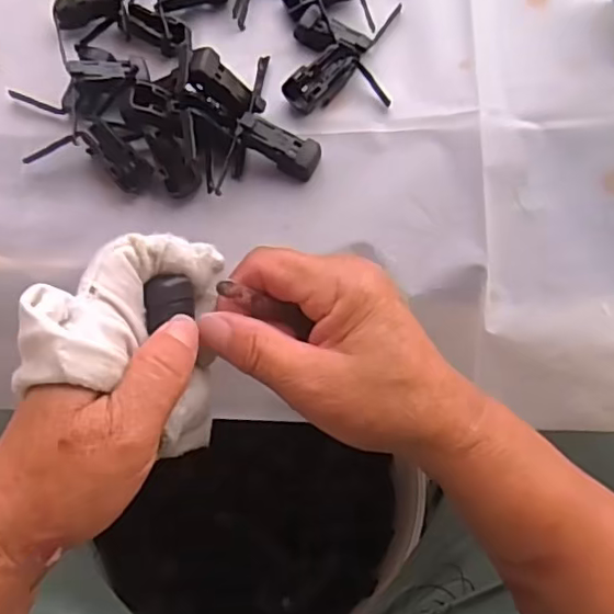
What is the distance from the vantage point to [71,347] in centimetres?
22.1

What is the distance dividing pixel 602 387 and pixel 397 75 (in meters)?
0.216

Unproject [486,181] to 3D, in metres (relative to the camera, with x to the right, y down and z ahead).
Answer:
(0.099, -0.069, 0.352)

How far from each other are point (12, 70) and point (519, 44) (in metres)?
0.314

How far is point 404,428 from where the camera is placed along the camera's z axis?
24.8 cm

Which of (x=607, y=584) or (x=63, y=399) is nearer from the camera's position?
(x=63, y=399)

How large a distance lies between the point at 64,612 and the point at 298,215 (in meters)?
0.281

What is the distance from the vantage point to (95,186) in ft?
1.226

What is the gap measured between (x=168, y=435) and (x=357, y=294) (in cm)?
9.3

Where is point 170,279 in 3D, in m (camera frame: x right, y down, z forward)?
(-0.055, -0.011, 0.259)

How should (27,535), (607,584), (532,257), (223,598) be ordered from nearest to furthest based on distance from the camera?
(27,535), (607,584), (532,257), (223,598)

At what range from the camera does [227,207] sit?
365 mm

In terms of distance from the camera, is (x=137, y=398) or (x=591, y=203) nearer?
(x=137, y=398)

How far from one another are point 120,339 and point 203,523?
33.0cm

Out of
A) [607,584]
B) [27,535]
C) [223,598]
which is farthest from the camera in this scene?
[223,598]

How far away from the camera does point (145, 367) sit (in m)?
0.233

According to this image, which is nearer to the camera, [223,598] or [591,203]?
[591,203]

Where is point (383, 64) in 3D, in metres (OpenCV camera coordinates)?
(0.047, -0.150, 0.394)

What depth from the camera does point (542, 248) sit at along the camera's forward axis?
0.349m

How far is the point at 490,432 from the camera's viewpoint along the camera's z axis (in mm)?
262

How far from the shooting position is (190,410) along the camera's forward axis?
26.1cm

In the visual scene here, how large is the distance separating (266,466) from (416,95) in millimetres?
316

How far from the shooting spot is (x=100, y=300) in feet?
0.792
